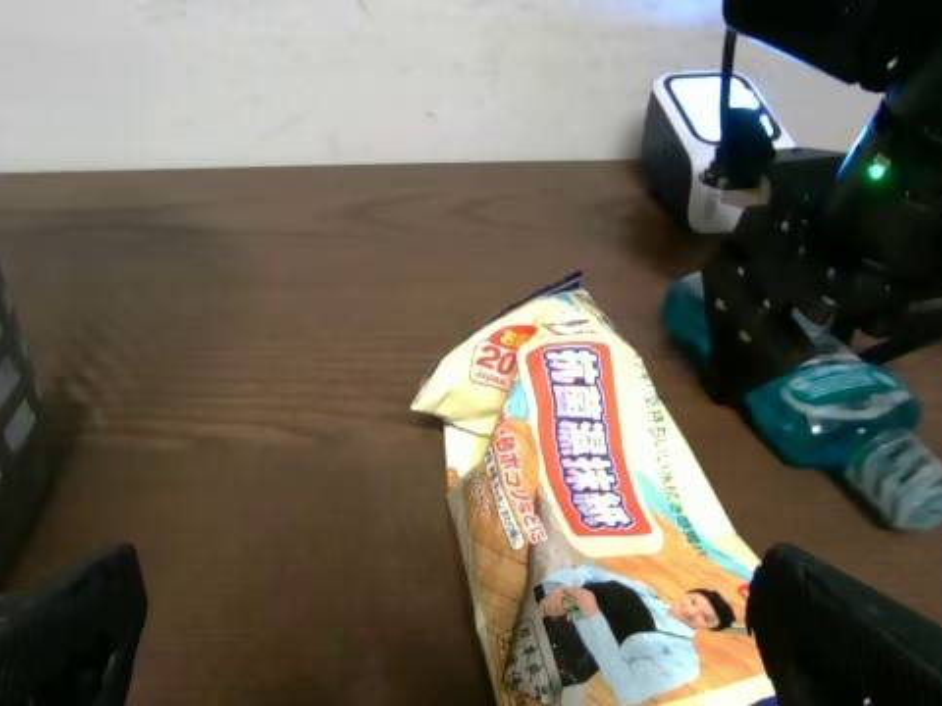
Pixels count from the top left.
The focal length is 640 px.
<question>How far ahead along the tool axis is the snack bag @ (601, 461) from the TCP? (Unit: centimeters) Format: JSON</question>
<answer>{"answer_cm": 12.8}</answer>
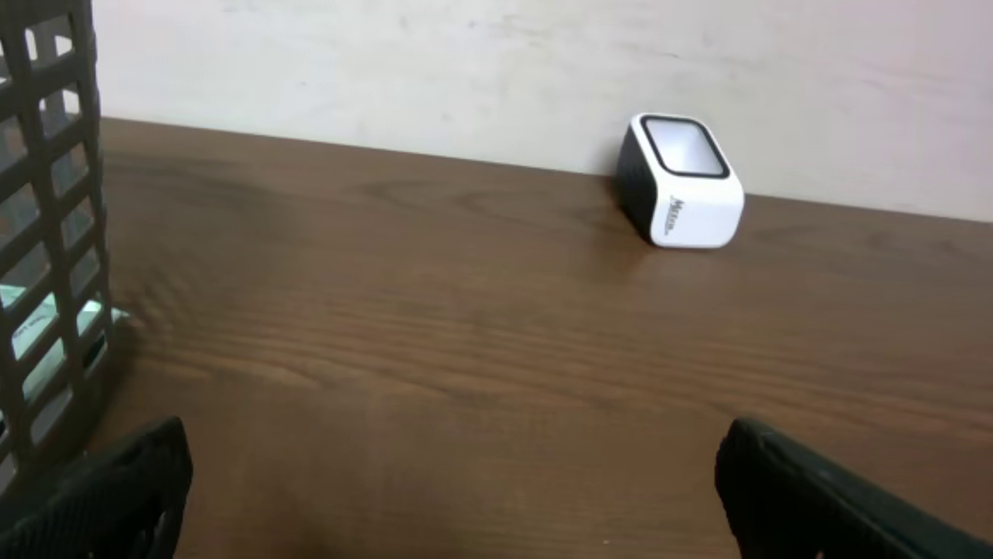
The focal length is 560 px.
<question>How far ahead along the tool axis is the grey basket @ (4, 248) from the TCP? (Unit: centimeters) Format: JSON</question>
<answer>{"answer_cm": 8.3}</answer>
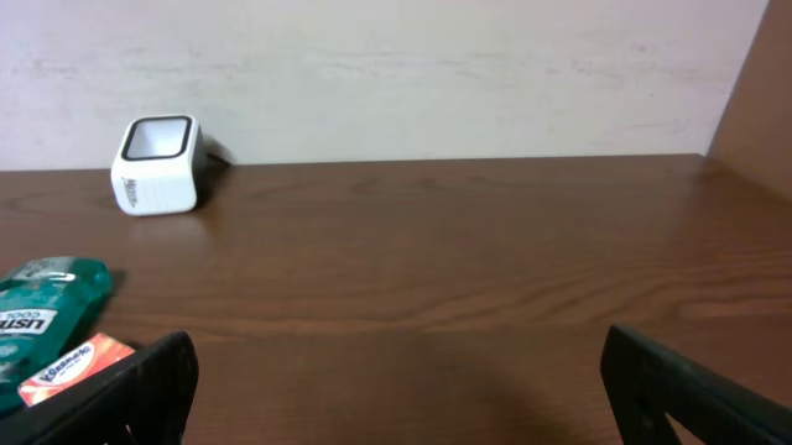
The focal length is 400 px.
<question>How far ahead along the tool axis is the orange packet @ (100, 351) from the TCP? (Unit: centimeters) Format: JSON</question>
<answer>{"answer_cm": 13.1}</answer>
